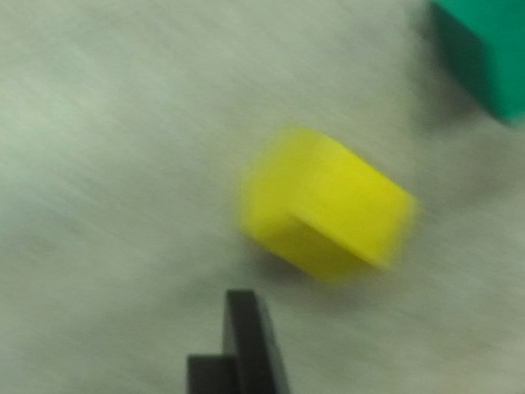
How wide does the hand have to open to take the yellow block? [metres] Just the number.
0.056

